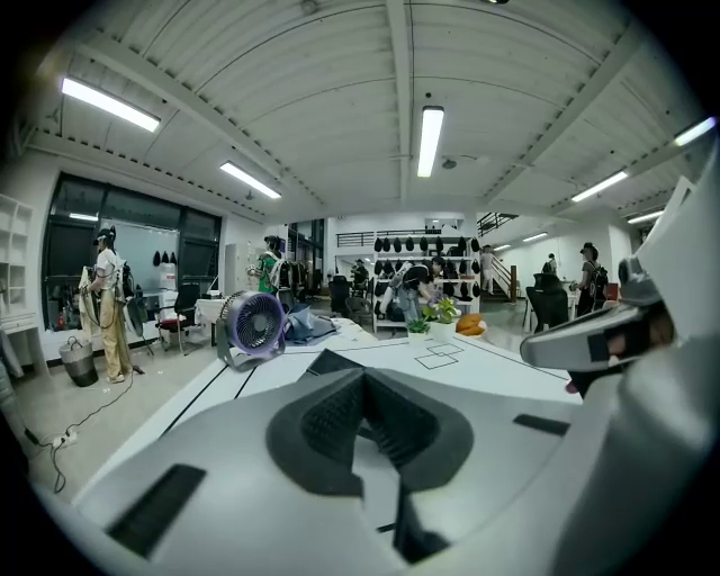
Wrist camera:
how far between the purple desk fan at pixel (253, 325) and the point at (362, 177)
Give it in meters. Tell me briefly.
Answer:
Best guess: 3.23 m.
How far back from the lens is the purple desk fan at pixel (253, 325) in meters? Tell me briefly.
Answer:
It's 0.37 m away.
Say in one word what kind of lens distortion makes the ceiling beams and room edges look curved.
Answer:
Fisheye
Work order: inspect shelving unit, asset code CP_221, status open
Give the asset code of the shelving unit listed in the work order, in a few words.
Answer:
CP_221
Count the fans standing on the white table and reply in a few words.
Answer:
One fan
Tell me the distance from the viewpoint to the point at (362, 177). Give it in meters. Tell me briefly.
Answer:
I'd estimate 2.79 m.
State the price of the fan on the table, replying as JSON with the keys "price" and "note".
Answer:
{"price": null, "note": "The photo can't show what the fan cost."}
